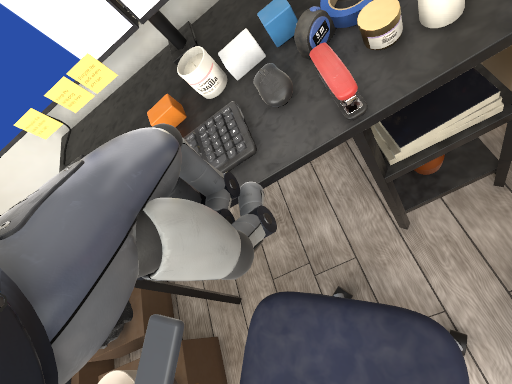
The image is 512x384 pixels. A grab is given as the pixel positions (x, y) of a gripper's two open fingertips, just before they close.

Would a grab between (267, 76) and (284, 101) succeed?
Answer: No

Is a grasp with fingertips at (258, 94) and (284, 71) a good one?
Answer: Yes

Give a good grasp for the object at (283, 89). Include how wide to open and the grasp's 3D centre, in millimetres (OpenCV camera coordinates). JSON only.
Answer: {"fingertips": [[259, 102], [292, 74]], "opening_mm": 81, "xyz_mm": [38, -199, 578]}

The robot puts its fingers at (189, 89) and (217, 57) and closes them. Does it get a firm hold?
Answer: Yes

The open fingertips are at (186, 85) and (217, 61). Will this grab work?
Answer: Yes

